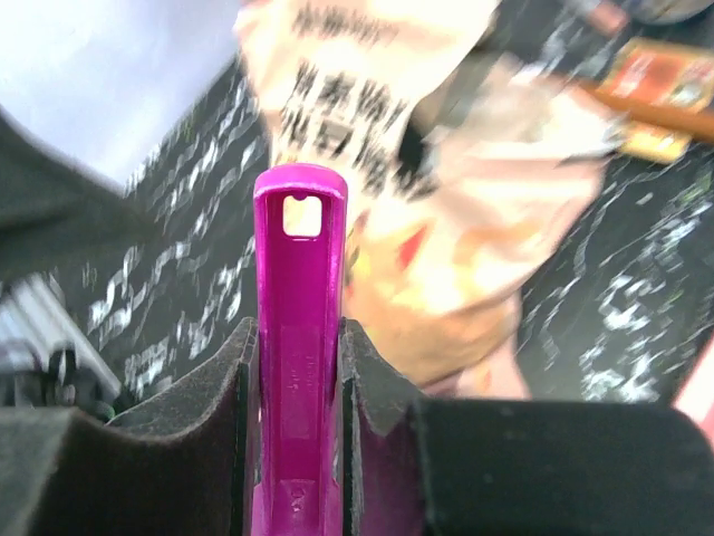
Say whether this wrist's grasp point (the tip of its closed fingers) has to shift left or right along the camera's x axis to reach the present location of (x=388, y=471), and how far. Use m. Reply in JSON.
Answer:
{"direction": "right", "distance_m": 0.020}

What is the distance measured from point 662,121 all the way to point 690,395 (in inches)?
9.36

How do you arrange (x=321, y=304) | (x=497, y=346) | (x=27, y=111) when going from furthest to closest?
(x=27, y=111), (x=497, y=346), (x=321, y=304)

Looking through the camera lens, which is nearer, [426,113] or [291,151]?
[426,113]

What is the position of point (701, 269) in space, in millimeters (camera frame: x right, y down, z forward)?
(247, 1, 360)

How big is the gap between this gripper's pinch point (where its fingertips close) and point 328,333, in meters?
0.020

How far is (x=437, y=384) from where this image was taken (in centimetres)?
34.3

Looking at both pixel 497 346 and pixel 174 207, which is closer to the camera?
pixel 497 346

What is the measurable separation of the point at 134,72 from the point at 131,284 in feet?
0.941

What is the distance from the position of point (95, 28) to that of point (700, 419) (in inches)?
26.83

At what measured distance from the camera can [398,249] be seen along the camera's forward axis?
0.292 m

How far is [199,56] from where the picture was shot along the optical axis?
0.678 metres

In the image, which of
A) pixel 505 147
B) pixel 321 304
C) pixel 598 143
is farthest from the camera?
pixel 598 143

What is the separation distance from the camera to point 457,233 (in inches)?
11.22

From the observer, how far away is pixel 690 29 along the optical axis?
0.436 meters

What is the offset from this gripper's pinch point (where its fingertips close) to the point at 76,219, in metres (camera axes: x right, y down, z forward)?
(-0.095, -0.038, 0.037)

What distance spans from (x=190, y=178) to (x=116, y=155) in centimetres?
14.8

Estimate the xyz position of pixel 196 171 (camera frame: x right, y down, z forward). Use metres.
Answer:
(-0.201, -0.121, 0.594)

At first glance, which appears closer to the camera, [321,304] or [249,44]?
[321,304]

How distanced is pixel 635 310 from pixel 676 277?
0.038 meters

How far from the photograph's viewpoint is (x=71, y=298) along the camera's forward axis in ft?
1.907

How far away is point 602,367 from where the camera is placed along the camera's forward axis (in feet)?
1.167

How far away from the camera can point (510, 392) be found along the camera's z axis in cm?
34.7

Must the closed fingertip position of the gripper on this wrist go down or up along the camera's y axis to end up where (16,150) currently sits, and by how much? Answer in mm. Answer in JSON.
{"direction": "up", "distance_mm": 62}

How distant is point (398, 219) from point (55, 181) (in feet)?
0.576

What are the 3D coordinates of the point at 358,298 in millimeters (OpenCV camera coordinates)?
(1, 20, 316)

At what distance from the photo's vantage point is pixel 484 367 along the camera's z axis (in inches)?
13.49
